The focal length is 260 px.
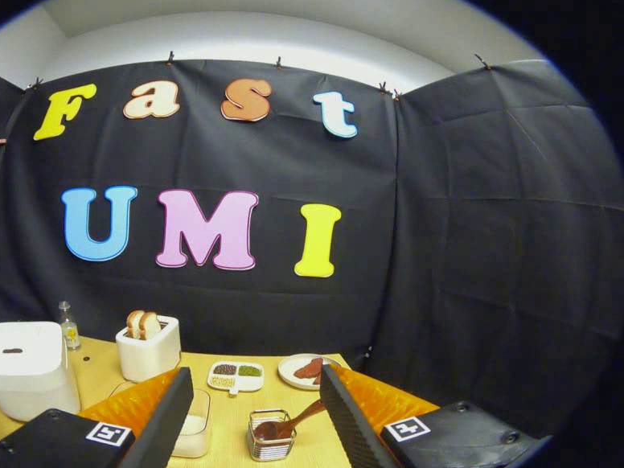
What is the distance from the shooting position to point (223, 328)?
84.3 cm

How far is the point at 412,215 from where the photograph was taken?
108.5 centimetres

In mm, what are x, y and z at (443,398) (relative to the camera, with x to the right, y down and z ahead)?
(540, 641, 670)

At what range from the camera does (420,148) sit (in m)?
1.107

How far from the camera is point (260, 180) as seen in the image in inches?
36.57

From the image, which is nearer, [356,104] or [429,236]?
[429,236]

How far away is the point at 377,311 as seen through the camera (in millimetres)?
1074

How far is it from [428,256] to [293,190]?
2.008ft

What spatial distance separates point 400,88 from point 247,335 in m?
1.846

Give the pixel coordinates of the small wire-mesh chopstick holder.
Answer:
[271,448]

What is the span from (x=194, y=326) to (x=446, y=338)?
939 millimetres

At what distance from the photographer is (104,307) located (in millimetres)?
686

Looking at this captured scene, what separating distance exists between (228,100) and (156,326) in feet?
3.296

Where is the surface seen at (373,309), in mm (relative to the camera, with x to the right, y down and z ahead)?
(282, 360, 1067)

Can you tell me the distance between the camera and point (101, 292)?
688 millimetres

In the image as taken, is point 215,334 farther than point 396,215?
No

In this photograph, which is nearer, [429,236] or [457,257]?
[457,257]

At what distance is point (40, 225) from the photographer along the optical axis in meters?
0.581
